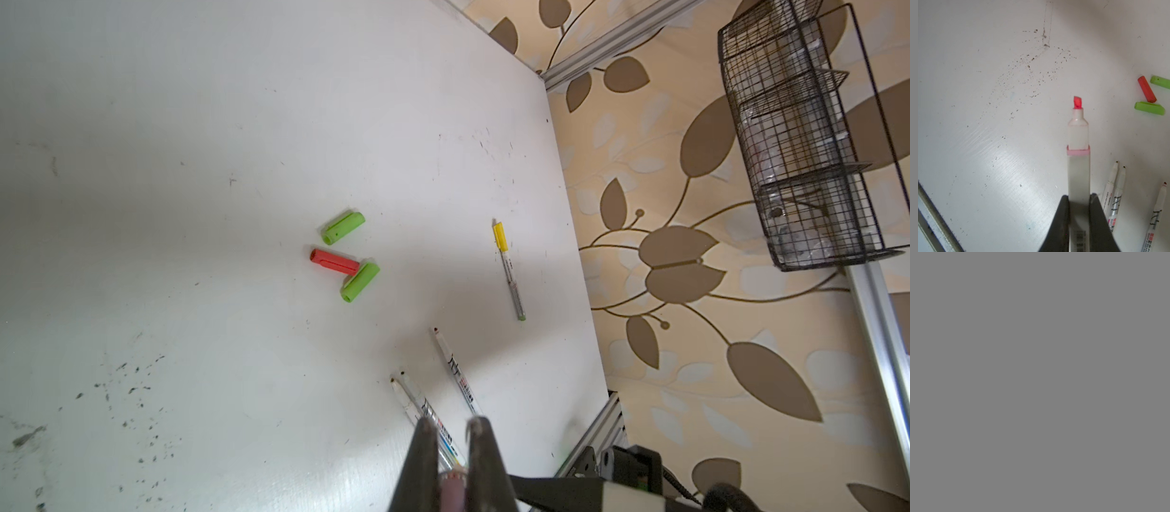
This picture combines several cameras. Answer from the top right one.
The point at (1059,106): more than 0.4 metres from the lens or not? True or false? False
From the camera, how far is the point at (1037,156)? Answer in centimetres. Approx. 21.0 centimetres
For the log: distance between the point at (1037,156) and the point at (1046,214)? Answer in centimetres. Approx. 7.2 centimetres
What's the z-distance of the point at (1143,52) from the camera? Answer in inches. Approx. 8.0 inches
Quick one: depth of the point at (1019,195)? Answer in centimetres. Approx. 20.7 centimetres
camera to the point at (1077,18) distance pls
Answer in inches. Approx. 9.3 inches
